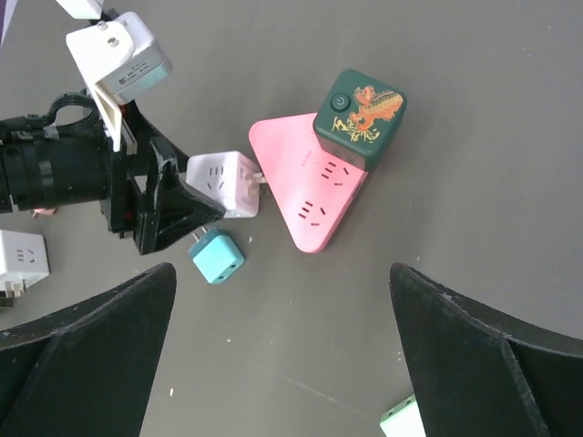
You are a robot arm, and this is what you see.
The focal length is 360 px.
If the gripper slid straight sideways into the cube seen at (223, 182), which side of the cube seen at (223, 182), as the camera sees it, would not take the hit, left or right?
left
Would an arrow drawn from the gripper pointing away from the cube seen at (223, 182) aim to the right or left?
right
